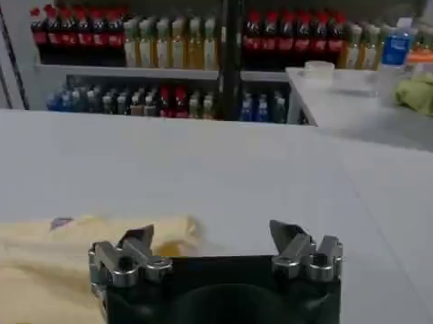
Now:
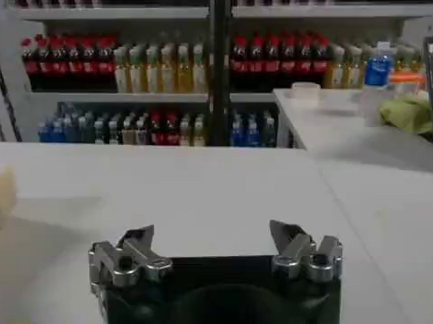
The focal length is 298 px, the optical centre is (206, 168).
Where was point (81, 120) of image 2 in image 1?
[89, 94]
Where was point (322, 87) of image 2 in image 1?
[336, 67]
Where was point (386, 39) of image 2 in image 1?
[408, 16]
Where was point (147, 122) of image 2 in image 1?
[156, 98]
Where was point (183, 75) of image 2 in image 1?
[194, 51]
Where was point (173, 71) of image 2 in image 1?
[184, 46]
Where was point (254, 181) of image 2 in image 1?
[264, 155]
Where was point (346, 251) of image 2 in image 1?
[356, 226]
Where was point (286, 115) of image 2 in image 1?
[298, 93]
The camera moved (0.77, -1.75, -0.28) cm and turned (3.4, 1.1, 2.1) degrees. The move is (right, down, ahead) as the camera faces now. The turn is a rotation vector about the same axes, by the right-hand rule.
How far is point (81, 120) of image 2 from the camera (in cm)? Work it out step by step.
Same point in image 1: (89, 94)
Lens distortion: small
Corrected for the turn = (89, 94) rotated by (-3.4, -1.1, -2.1) degrees = (82, 116)
Shift in y = 116 - 120 = -4 px, too small to triangulate
Estimated depth ~ 145.8 cm
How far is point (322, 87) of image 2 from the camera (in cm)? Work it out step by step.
Same point in image 1: (336, 67)
Lens distortion: small
Corrected for the turn = (336, 67) rotated by (-3.4, -1.1, -2.1) degrees = (324, 83)
Shift in y = 83 - 87 = -4 px, too small to triangulate
Estimated depth ~ 135.7 cm
